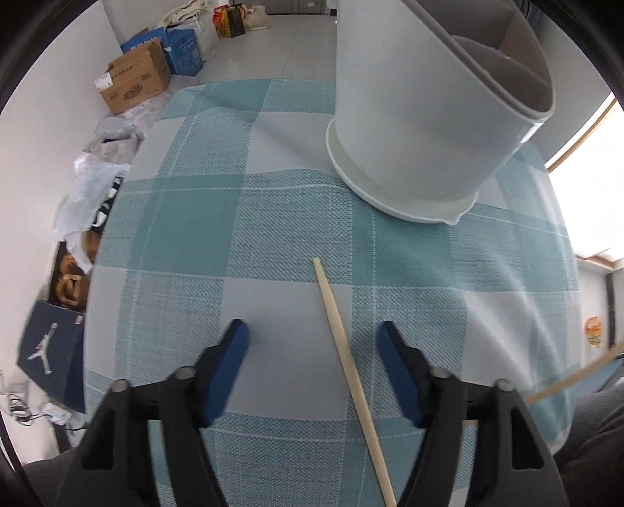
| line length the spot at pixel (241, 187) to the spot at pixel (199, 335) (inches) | 3.7 |
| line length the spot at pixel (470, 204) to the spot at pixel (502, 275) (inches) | 2.3 |
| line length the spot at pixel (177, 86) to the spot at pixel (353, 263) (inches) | 41.8 |
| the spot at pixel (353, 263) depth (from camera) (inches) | 5.2 |
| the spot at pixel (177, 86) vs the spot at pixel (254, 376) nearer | spot at pixel (254, 376) |
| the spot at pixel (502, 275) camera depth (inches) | 5.2 |
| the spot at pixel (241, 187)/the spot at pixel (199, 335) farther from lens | spot at pixel (241, 187) |
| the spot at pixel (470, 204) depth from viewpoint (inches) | 5.1 |
